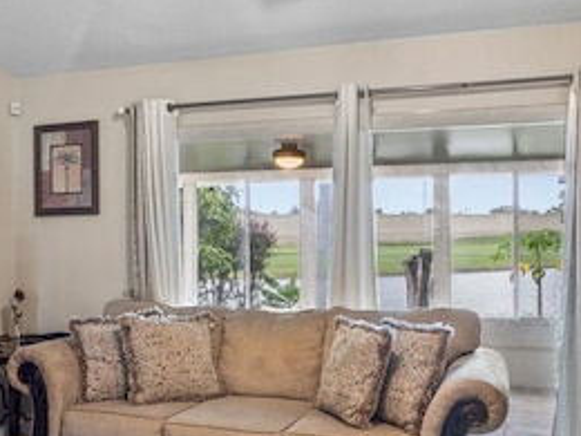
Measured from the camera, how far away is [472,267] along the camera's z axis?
14.0ft

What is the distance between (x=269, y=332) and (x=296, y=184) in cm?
102

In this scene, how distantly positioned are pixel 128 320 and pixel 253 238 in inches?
43.7

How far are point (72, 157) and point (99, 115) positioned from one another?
0.34 meters

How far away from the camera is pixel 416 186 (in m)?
4.18

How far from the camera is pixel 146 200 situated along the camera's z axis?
416 centimetres

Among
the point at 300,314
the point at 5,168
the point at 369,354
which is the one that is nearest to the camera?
the point at 369,354

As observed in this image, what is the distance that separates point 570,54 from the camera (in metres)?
3.62

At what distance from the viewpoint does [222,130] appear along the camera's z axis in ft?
13.8

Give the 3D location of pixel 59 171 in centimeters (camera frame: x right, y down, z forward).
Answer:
(-156, -32, 452)

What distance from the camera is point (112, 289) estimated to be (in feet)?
14.5

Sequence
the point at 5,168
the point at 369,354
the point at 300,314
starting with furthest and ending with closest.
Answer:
the point at 5,168 → the point at 300,314 → the point at 369,354

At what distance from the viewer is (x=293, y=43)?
13.1 ft

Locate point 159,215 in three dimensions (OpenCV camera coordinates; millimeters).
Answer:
(-811, -14, 4168)

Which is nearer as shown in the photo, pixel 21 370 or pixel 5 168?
pixel 21 370

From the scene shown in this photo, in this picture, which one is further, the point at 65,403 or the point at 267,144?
the point at 267,144

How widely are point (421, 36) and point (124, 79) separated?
188 cm

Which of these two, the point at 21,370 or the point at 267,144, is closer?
the point at 21,370

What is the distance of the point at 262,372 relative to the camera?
3579 mm

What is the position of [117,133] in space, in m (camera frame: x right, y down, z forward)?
(-1.14, -0.55, 4.40)

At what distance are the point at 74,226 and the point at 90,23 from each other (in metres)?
1.37

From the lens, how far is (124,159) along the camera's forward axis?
4.38 m

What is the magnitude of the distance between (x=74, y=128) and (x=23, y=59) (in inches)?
21.4
